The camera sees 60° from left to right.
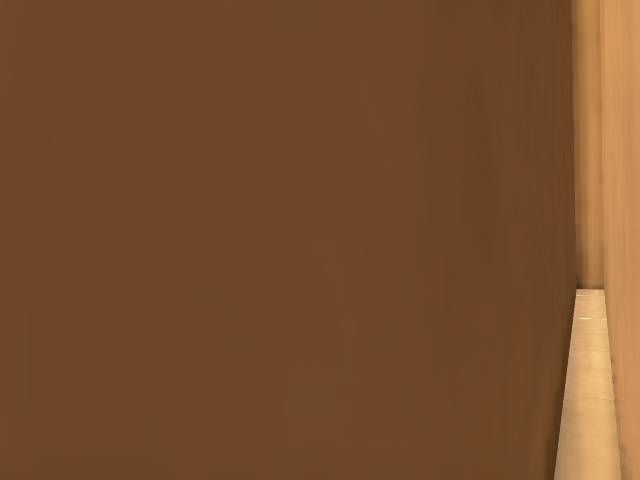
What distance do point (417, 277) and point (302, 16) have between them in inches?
8.56

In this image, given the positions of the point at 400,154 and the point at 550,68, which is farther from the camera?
the point at 550,68

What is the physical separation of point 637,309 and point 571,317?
2362 millimetres

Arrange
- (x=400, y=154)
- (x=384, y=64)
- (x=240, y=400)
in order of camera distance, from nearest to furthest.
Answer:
(x=240, y=400) < (x=384, y=64) < (x=400, y=154)

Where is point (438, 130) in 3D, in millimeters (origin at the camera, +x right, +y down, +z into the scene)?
(100, -93, 468)

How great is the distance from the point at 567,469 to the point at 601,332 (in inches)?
61.09

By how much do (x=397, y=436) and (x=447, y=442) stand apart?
5.63 inches

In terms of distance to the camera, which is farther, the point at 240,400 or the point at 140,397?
the point at 240,400

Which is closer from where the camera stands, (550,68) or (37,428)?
(37,428)

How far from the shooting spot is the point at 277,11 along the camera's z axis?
0.230 meters

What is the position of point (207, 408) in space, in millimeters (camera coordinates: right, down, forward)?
(-38, 56, 184)

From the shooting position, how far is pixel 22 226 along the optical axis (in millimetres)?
126

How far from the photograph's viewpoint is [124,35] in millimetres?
154

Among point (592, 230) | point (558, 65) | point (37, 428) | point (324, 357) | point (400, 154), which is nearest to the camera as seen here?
point (37, 428)

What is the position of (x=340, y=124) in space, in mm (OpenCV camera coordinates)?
(11, -60, 285)

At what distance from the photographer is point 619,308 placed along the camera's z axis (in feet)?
5.177

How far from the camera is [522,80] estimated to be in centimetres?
104.8

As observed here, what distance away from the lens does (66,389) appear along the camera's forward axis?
0.135m

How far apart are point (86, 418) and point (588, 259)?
4.392 metres

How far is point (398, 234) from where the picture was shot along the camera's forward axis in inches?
14.48

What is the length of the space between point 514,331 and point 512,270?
0.327 feet

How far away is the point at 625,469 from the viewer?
1.390 meters

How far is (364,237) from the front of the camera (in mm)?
313
